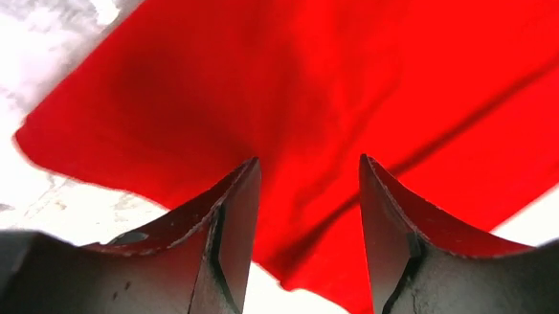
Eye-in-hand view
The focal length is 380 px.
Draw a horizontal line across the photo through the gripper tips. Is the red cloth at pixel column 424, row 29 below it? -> No
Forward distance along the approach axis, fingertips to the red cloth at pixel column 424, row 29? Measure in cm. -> 4.5 cm
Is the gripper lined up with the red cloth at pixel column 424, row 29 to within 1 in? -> No
